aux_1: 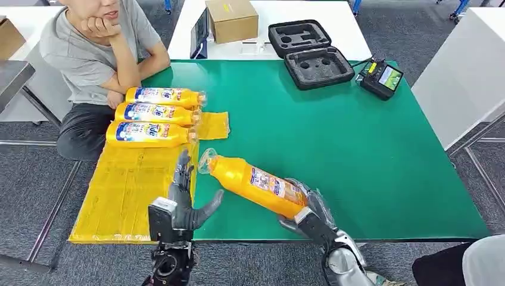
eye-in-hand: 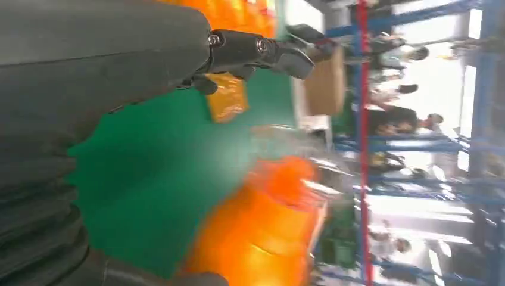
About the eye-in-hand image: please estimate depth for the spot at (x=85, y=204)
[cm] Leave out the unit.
26.1
